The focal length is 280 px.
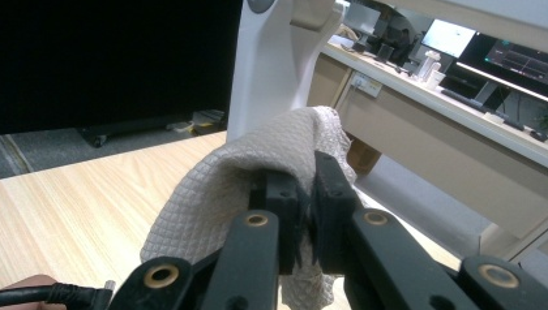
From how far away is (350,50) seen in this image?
1750 millimetres

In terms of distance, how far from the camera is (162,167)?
17.42 inches

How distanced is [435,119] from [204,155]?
1392 mm

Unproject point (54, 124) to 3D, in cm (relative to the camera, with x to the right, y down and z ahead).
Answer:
(-88.2, -12.3, 112.7)

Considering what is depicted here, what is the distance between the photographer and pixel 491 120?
1.374 meters

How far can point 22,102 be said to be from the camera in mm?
1002

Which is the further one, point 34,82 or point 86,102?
point 86,102

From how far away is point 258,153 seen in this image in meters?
0.089

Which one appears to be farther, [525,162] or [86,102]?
[525,162]

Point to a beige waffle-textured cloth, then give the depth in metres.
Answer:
[219,188], 0.093 metres

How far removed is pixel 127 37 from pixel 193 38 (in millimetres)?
316

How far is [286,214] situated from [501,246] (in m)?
2.019

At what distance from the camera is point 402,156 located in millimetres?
1648

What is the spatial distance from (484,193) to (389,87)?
0.732 meters

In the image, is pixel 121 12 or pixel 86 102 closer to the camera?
pixel 121 12

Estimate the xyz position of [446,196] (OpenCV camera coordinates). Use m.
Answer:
(1.437, 0.342, 2.350)

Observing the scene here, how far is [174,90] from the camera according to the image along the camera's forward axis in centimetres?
144.6

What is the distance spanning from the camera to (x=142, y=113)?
140.0 centimetres
